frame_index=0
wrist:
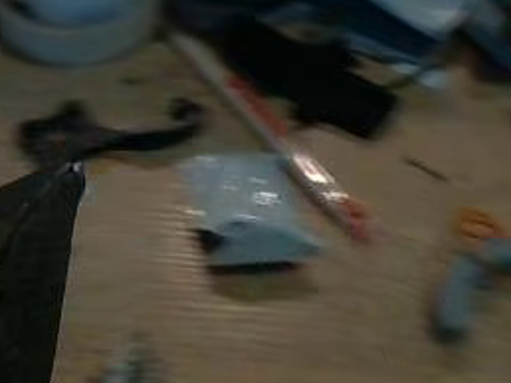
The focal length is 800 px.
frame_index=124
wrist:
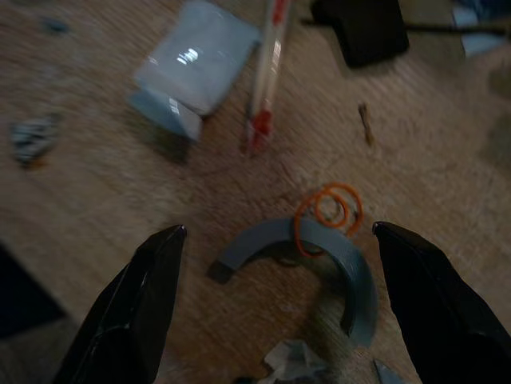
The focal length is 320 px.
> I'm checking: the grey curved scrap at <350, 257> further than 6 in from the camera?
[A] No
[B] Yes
A
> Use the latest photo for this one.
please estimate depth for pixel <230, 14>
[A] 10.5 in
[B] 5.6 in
B
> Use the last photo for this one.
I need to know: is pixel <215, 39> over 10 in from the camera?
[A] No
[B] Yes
A
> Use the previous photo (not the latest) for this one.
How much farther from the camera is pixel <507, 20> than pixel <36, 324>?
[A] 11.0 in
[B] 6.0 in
A
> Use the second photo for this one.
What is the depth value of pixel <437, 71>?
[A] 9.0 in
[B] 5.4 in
B
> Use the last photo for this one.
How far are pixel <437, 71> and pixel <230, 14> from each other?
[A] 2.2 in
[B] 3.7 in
B
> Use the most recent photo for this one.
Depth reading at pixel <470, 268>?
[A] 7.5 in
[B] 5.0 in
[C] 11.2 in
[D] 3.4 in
B
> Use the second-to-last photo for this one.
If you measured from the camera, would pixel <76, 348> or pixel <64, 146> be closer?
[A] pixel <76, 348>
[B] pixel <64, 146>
A
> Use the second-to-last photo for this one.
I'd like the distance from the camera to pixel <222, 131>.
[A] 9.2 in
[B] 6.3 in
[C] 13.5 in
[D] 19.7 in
C
